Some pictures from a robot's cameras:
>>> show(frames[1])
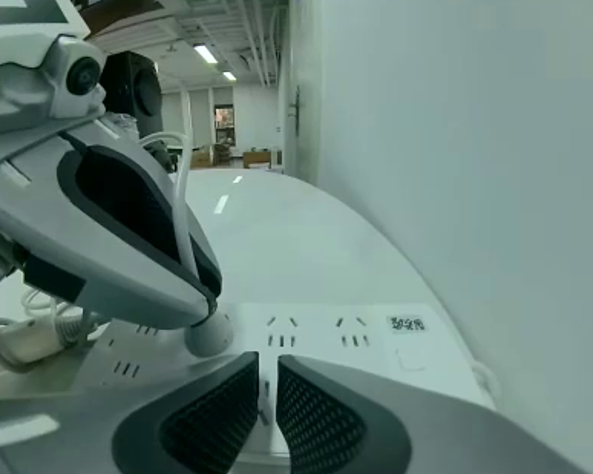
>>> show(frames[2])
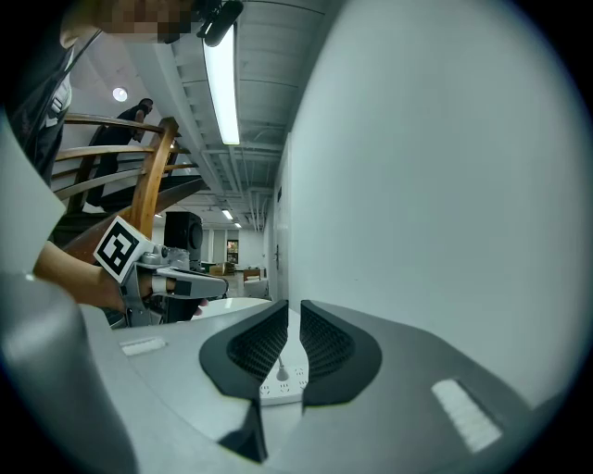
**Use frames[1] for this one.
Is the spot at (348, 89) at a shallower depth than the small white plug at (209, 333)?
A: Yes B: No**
B: No

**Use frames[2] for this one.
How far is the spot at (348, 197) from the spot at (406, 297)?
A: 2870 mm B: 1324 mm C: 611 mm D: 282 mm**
D: 282 mm

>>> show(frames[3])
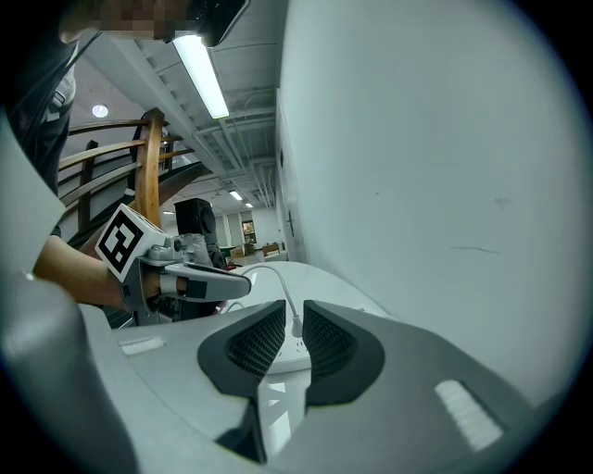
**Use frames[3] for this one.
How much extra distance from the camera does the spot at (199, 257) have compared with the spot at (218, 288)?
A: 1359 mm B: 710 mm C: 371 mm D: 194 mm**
A: 1359 mm

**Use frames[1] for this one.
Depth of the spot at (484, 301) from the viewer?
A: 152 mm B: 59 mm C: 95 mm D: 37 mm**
A: 152 mm

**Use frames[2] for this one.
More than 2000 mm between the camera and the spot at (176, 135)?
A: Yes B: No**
B: No

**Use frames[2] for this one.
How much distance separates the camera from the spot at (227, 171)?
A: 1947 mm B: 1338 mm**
A: 1947 mm

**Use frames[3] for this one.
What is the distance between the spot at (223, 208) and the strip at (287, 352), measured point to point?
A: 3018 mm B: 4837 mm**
B: 4837 mm

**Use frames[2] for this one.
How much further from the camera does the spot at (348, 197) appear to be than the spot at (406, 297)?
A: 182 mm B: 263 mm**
A: 182 mm

